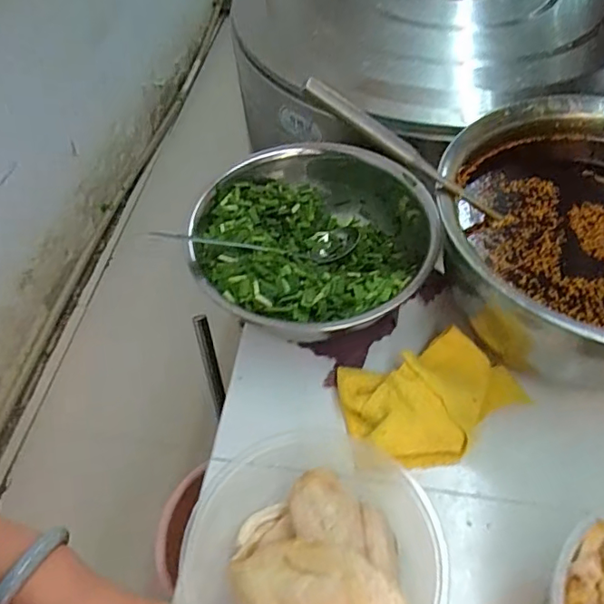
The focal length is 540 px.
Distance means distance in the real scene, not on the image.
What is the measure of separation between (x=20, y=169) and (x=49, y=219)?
0.637ft

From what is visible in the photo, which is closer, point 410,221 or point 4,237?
point 410,221

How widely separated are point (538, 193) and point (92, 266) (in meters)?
1.457

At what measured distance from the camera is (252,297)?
0.505 m

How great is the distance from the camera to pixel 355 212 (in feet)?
2.164

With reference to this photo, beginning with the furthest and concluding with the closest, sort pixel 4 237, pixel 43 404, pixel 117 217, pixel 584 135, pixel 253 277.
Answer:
1. pixel 117 217
2. pixel 43 404
3. pixel 4 237
4. pixel 584 135
5. pixel 253 277

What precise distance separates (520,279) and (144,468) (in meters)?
1.162

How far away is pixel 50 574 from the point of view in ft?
1.141

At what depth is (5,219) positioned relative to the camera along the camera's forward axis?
1289 millimetres

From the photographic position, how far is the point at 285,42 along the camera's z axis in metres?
1.095

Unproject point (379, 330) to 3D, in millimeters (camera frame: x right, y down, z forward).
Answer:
(81, 30, 560)

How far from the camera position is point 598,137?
581mm

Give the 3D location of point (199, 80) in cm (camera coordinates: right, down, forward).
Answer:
(-47.5, -102.4, 248.7)

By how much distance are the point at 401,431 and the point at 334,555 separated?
15.4 cm

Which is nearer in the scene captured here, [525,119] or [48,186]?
[525,119]

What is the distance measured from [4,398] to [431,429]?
3.891 ft

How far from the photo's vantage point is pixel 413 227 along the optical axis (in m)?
0.610

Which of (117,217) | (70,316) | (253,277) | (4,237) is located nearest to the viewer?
(253,277)

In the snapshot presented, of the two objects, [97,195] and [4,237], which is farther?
[97,195]

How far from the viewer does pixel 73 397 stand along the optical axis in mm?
1485

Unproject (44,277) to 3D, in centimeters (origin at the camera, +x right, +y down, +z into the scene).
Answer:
(-70.1, -6.6, 146.9)

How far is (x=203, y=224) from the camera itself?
60.0 centimetres

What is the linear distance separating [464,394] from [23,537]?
14.44 inches
